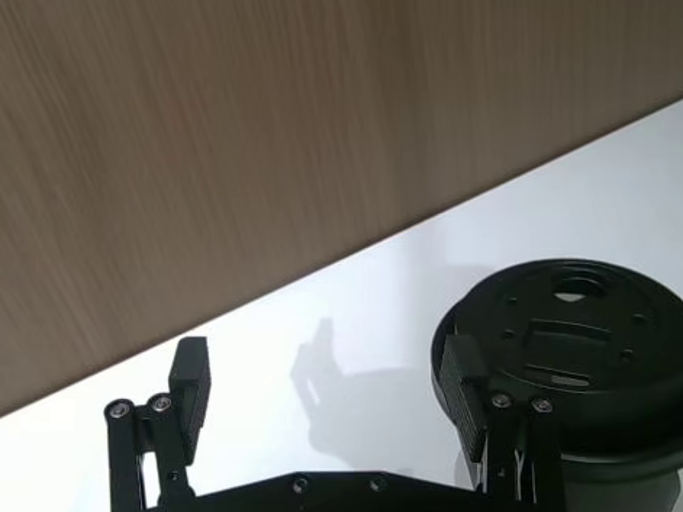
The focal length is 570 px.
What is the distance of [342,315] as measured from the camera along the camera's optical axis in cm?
39.8

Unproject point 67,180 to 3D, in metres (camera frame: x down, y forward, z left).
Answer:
(-0.043, 0.315, 0.156)

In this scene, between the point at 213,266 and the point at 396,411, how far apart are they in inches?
6.08

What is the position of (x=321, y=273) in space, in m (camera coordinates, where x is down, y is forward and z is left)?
(0.013, 0.438, 0.016)

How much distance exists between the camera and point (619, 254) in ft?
1.310

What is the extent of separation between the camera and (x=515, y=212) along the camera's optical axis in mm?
458

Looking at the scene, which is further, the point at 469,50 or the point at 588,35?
the point at 588,35

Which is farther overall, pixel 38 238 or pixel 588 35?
pixel 588 35

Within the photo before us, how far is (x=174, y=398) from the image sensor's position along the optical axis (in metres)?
0.142

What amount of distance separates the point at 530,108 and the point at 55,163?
349mm

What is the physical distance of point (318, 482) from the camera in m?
0.108

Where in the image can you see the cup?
[583,353]

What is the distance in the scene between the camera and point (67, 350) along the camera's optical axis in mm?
363

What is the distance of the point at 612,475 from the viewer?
0.181m

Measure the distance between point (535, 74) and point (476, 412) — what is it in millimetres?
371

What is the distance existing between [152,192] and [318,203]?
4.56 inches

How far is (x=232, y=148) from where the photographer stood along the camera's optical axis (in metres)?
0.354

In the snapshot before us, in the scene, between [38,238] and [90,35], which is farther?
[38,238]
